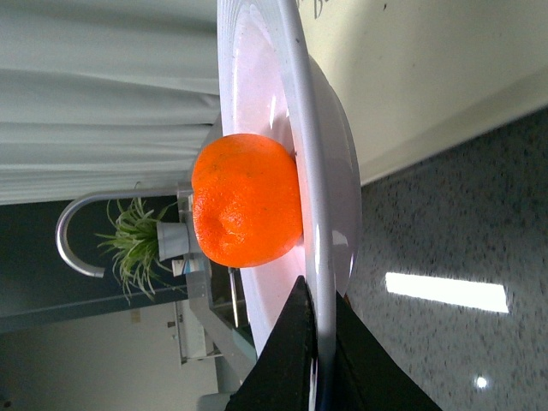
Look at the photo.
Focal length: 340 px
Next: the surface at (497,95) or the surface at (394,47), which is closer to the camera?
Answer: surface at (497,95)
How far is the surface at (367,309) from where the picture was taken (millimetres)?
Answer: 302
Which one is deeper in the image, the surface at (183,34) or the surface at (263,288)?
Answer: surface at (183,34)
